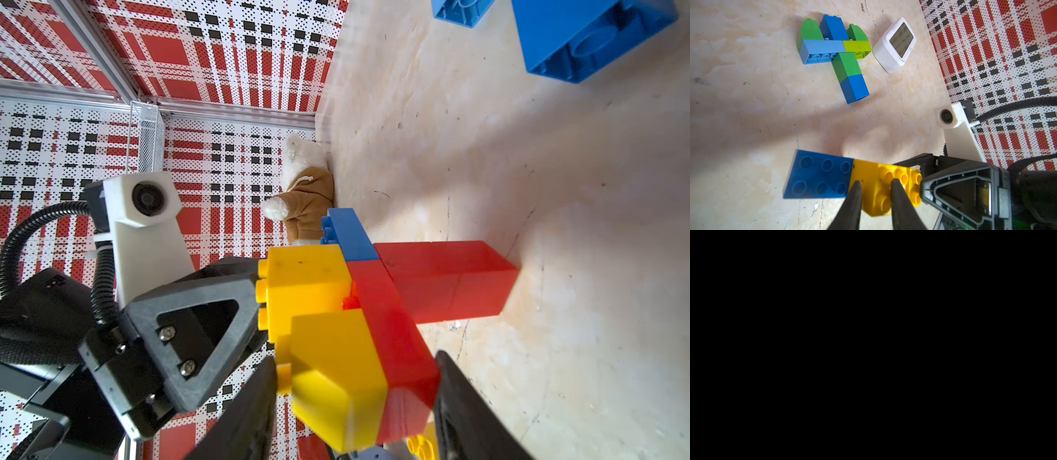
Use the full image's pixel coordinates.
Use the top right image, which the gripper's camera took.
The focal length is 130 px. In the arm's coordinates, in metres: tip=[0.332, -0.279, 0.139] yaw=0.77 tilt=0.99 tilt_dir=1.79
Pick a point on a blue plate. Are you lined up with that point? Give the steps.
Blue plate: at (818, 179)
Going straight down, the gripper lands at: (875, 186)
Offset right in the picture ≈ -0.033 m
Offset up in the picture ≈ 0.004 m
Picture right, in the arm's axes = (cos(yaw), sin(yaw)) = (cos(0.77), sin(0.77)) = (0.718, 0.696)
Picture up, in the arm's axes = (-sin(yaw), cos(yaw)) = (-0.696, 0.718)
Move = offset right × picture right + offset up × picture up = -0.033 × (0.718, 0.696) + 0.004 × (-0.696, 0.718) = (-0.026, -0.020) m
New position = tip + move = (0.332, -0.279) + (-0.026, -0.020) = (0.306, -0.299) m
Length of the move = √((-0.026)² + (-0.020)²) = 0.033 m
Lined up (within 0.02 m)? 0.033 ≥ 0.02, so no
